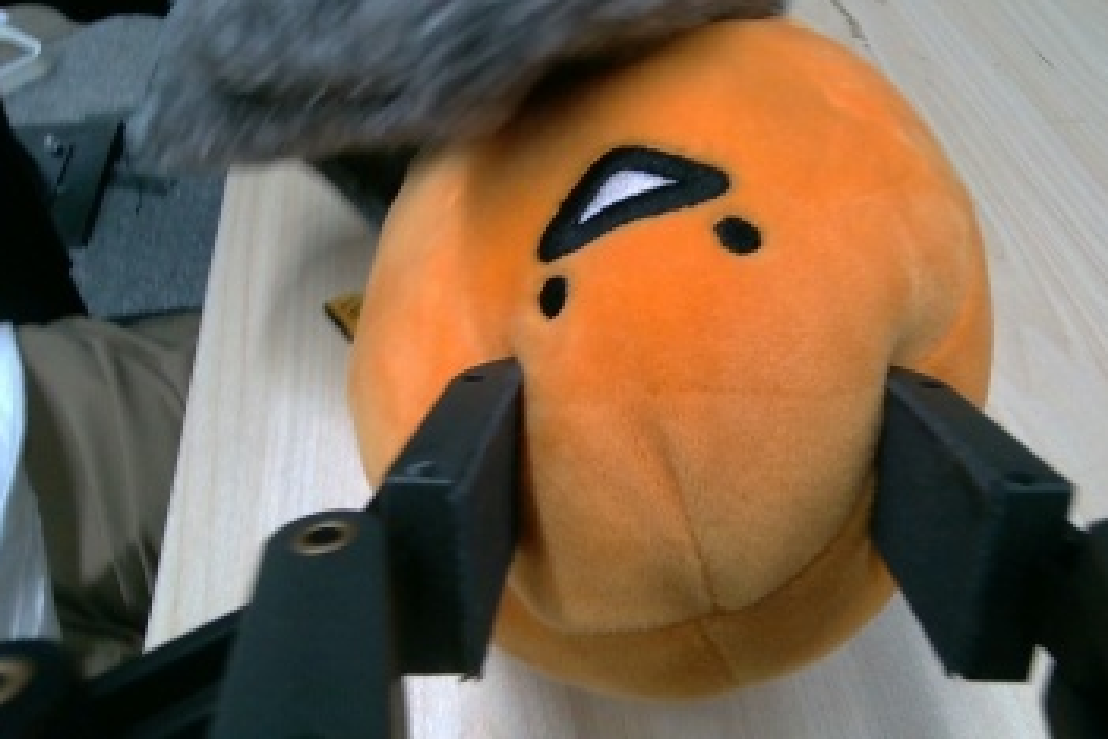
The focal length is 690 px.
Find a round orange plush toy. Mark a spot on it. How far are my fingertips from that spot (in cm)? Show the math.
Where the fingertips would meet: pixel (678, 400), depth ≈ 11.2 cm
Round orange plush toy: pixel (702, 241), depth ≈ 8.7 cm
Forward = object depth − fingertip depth = 8.7 − 11.2 = -2.5 cm
Right of the fingertips ≈ 0.1 cm
Down from the fingertips ≈ -2.2 cm
Distance = √(forward² + right² + down²) = √((-2.5)² + 0.1² + (-2.2)²) = 3.3 cm
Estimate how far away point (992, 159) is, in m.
0.267
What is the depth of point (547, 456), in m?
0.085
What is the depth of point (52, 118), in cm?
123.5
